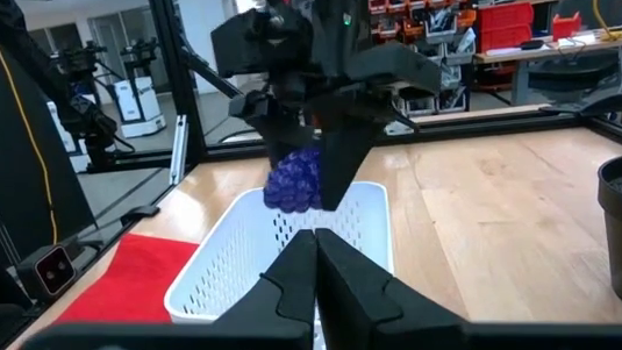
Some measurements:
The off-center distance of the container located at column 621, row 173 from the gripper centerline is 0.27 m right.
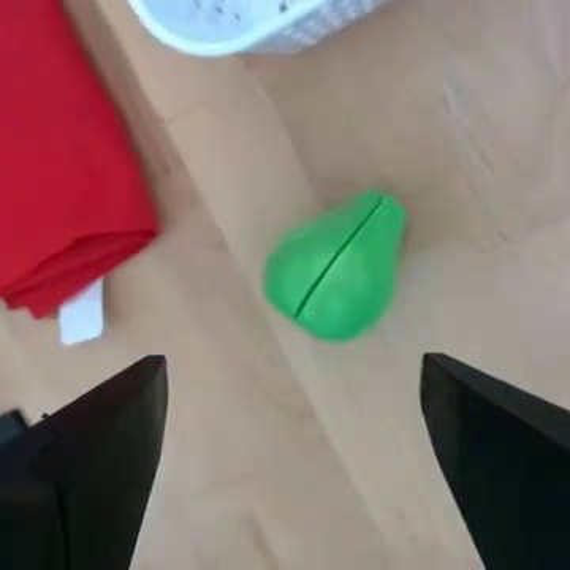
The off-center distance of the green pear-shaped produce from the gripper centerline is 0.02 m right.
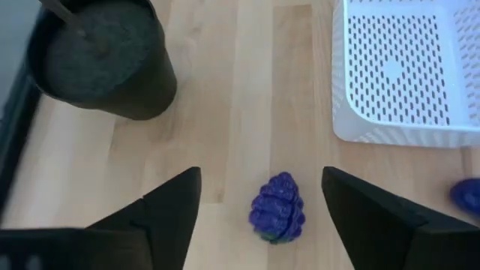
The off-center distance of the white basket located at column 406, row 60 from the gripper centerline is 0.17 m right.
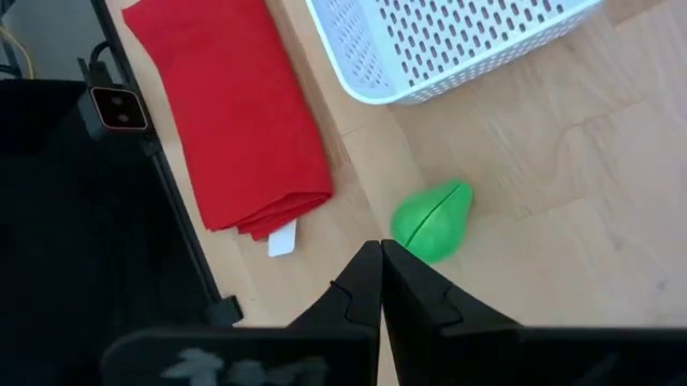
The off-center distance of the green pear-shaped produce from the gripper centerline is 0.04 m right.
